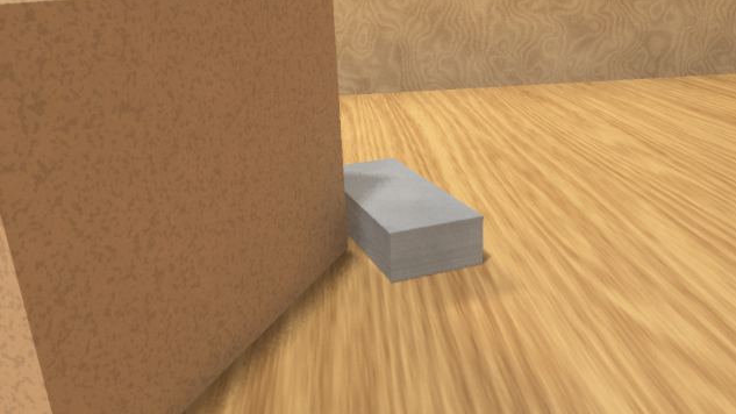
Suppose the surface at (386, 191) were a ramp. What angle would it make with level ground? roughly 0°
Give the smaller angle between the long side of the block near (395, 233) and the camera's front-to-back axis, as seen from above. roughly 19°
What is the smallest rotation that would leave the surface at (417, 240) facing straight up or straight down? roughly 90°
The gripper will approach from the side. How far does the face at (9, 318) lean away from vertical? roughly 0°
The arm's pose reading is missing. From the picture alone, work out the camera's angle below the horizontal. roughly 20°
